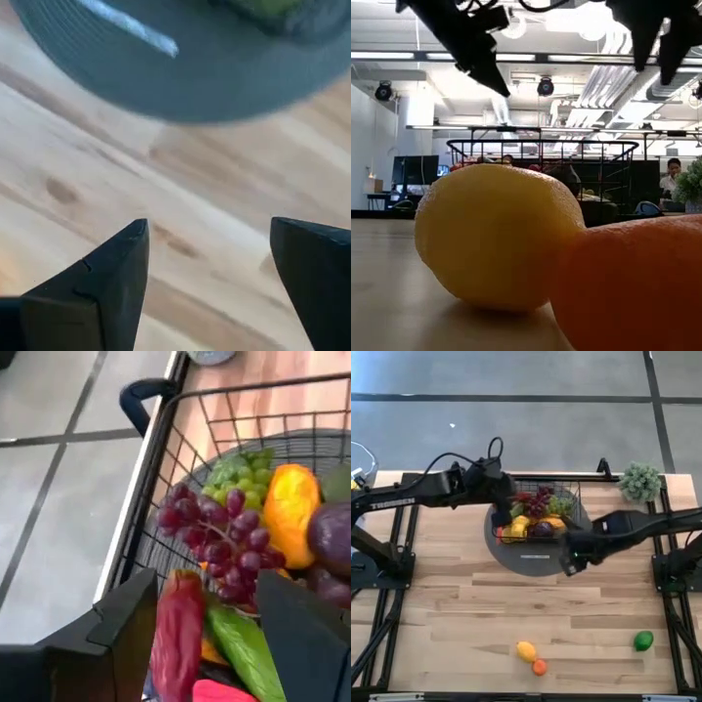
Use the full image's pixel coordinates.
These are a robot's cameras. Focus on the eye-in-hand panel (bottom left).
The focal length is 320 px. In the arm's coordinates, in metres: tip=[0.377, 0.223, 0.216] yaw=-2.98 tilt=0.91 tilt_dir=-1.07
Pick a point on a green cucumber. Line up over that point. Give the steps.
Green cucumber: at (246, 653)
Where the gripper would land: (291, 654)
Offset right in the image: about -0.018 m
Offset up in the image: about -0.009 m
Image right, in the arm's axes = (cos(yaw), sin(yaw)) = (cos(-2.98), sin(-2.98)) = (-0.987, -0.161)
Image up, in the arm's axes = (-sin(yaw), cos(yaw)) = (0.161, -0.987)
Move = offset right * image right + offset up * image up = -0.018 * (-0.987, -0.161) + (-0.009) * (0.161, -0.987) = (0.016, 0.012) m
Goal = tip + move = (0.377, 0.223) + (0.016, 0.012) = (0.393, 0.235) m
Distance to move = sqrt(0.016^2 + 0.012^2) = 0.02000 m
Lined up before moving (within 0.02 m)? 0.02000 >= 0.02, so no
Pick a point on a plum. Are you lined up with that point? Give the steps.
Plum: at (350, 538)
Where the gripper would land: (291, 654)
Offset right in the image: about 0.061 m
Offset up in the image: about 0.064 m
Image right, in the arm's axes = (cos(yaw), sin(yaw)) = (cos(-2.98), sin(-2.98)) = (-0.987, -0.161)
Image up, in the arm's axes = (-sin(yaw), cos(yaw)) = (0.161, -0.987)
Move = offset right * image right + offset up * image up = 0.061 * (-0.987, -0.161) + 0.064 * (0.161, -0.987) = (-0.050, -0.073) m
Goal = tip + move = (0.377, 0.223) + (-0.050, -0.073) = (0.327, 0.150) m
Distance to move = sqrt((-0.050)^2 + (-0.073)^2) = 0.088 m
Lined up (within 0.02 m)? 0.088 >= 0.02, so no
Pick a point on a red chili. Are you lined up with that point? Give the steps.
Red chili: at (175, 634)
Where the gripper would land: (291, 654)
Offset right in the image: about -0.069 m
Offset up in the image: about 0.006 m
Image right, in the arm's axes = (cos(yaw), sin(yaw)) = (cos(-2.98), sin(-2.98)) = (-0.987, -0.161)
Image up, in the arm's axes = (-sin(yaw), cos(yaw)) = (0.161, -0.987)
Move = offset right * image right + offset up * image up = -0.069 * (-0.987, -0.161) + 0.006 * (0.161, -0.987) = (0.069, 0.005) m
Goal = tip + move = (0.377, 0.223) + (0.069, 0.005) = (0.446, 0.228) m
Distance to move = sqrt(0.069^2 + 0.005^2) = 0.069 m
Lined up (within 0.02 m)? 0.069 >= 0.02, so no
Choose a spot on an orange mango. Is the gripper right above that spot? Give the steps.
Orange mango: at (291, 511)
Where the gripper would land: (291, 654)
Offset right in the image: about 0.024 m
Offset up in the image: about 0.114 m
Image right, in the arm's axes = (cos(yaw), sin(yaw)) = (cos(-2.98), sin(-2.98)) = (-0.987, -0.161)
Image up, in the arm's axes = (-sin(yaw), cos(yaw)) = (0.161, -0.987)
Move = offset right * image right + offset up * image up = 0.024 * (-0.987, -0.161) + 0.114 * (0.161, -0.987) = (-0.005, -0.116) m
Goal = tip + move = (0.377, 0.223) + (-0.005, -0.116) = (0.372, 0.107) m
Distance to move = sqrt((-0.005)^2 + (-0.116)^2) = 0.116 m
Lined up (within 0.02 m)? 0.116 >= 0.02, so no
